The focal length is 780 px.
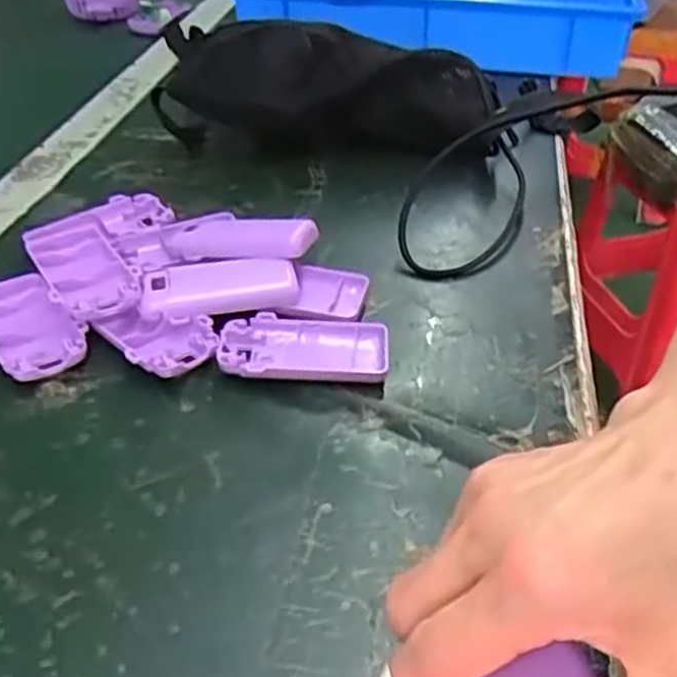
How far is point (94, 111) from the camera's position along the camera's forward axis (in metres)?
0.73

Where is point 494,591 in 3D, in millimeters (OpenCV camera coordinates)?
(42, 68, 210)

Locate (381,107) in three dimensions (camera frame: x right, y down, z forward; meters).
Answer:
(0.035, -0.188, 0.630)

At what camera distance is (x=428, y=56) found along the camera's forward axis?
62.9 cm

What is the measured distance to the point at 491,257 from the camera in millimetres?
538

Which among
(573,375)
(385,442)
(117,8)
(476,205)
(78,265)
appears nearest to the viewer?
(385,442)

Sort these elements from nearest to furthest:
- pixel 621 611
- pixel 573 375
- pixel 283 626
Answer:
pixel 621 611 → pixel 283 626 → pixel 573 375

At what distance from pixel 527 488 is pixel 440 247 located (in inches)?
13.47

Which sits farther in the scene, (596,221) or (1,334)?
(596,221)

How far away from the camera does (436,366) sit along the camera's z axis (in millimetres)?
449

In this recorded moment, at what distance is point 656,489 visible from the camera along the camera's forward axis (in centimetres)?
21.4

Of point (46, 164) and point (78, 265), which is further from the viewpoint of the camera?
point (46, 164)

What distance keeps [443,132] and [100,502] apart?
424mm

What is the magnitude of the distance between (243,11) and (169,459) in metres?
0.59

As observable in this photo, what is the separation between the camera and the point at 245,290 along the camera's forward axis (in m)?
0.47

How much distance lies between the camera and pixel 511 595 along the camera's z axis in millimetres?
207

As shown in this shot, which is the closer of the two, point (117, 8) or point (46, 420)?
point (46, 420)

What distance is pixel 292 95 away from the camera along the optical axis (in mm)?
617

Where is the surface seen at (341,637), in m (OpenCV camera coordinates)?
(0.001, 0.120, 0.320)

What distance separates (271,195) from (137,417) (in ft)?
0.83

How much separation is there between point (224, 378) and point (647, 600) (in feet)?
0.93

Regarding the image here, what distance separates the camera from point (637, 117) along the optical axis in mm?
1299

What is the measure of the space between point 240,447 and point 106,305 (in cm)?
13.8
